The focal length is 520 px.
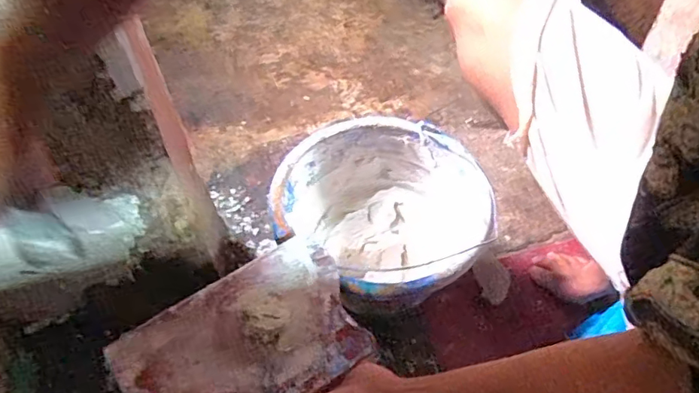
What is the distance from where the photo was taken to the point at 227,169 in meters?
0.855

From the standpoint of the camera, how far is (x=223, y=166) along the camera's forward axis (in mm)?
859

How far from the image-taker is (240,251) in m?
0.734

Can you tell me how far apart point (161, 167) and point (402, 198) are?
1.043 ft

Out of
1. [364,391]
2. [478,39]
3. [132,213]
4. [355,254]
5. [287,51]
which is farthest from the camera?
[287,51]

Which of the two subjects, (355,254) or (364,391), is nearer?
(364,391)

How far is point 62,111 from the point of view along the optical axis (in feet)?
1.345

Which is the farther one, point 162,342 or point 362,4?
point 362,4

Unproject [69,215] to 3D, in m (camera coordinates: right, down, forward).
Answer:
(-0.256, 0.018, 0.493)

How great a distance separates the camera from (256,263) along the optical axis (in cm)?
50.4

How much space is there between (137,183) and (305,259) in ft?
0.558

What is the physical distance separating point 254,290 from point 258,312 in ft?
0.084

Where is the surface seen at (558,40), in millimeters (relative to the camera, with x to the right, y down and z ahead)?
(211, -157, 512)

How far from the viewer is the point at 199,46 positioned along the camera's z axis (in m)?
1.075

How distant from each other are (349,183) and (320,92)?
1.124ft

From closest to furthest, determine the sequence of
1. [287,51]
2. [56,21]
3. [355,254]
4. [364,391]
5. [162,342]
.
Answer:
[56,21]
[364,391]
[162,342]
[355,254]
[287,51]

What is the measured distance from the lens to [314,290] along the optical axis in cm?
48.3

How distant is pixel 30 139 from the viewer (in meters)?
0.420

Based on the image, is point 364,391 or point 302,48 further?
point 302,48

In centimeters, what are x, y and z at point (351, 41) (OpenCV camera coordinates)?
(0.7, -32.6, 109.7)

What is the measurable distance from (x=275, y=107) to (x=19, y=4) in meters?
0.613

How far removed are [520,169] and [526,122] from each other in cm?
31.2

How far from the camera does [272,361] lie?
44.5 centimetres
